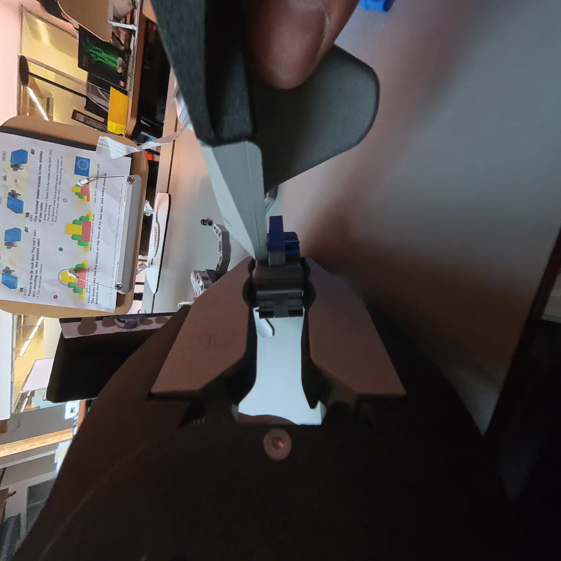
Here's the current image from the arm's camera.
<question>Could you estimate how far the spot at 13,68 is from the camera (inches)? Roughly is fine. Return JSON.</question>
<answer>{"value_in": 162}</answer>
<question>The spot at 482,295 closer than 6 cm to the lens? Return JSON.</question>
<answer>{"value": false}</answer>
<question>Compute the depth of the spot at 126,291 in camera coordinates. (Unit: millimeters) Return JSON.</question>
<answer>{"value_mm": 436}</answer>
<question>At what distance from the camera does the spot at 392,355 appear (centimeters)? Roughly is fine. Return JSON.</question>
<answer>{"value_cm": 7}</answer>
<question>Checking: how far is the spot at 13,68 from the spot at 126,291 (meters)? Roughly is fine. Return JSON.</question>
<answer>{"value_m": 6.84}</answer>
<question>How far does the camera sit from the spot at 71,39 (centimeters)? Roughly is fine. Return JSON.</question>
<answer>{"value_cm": 423}</answer>
